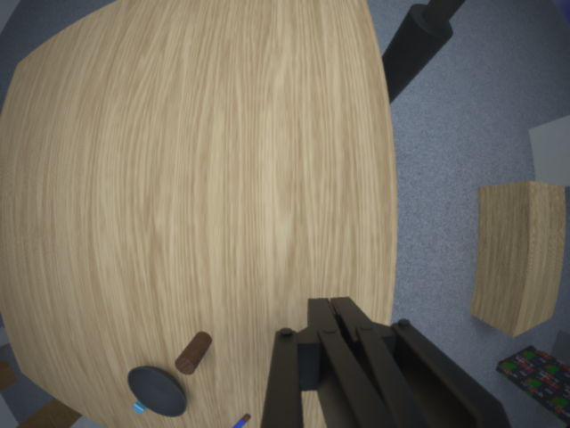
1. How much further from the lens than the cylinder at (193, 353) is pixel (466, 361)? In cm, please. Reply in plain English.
With the cylinder at (193, 353) set to zero depth, pixel (466, 361) sits at 64.0 cm.
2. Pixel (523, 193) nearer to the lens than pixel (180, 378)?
no
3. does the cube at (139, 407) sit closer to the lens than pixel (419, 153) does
yes
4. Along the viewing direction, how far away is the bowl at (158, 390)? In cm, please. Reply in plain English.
The camera sees the bowl at (158, 390) at a depth of 29.0 cm.
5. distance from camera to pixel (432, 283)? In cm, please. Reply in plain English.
From the lens, pixel (432, 283) is about 88.3 cm away.
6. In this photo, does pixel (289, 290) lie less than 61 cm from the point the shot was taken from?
yes
